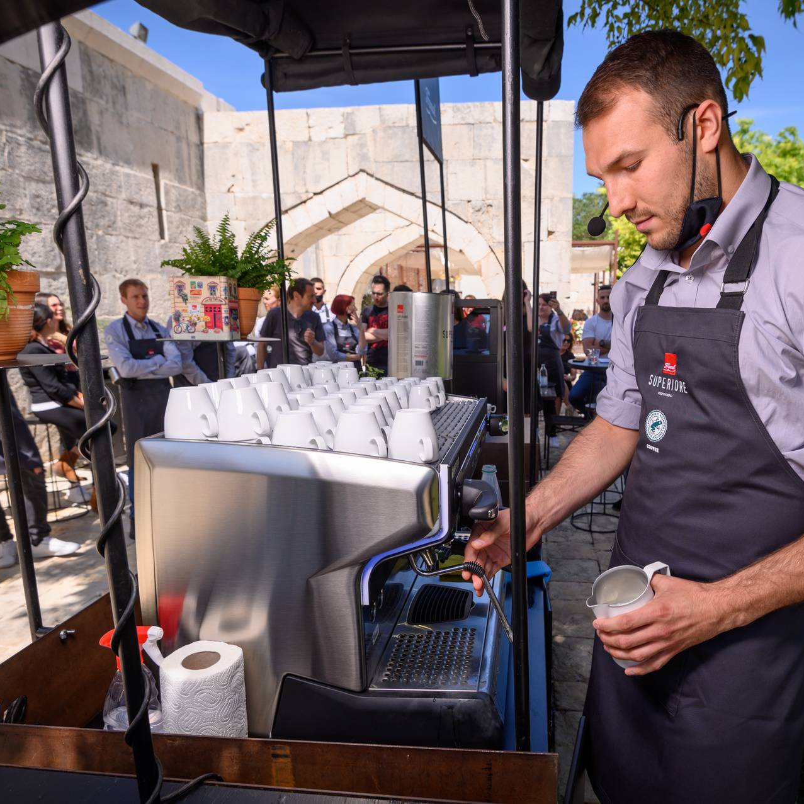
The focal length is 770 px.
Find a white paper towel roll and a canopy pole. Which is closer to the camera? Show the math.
White paper towel roll: at (205, 690), depth ≈ 166.0 cm
Canopy pole: at (95, 391), depth ≈ 113.6 cm
Compare the depths: 113.6 < 166.0
Answer: canopy pole
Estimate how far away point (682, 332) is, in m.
1.766
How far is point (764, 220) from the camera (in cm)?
169.7
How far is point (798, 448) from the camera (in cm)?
161.2
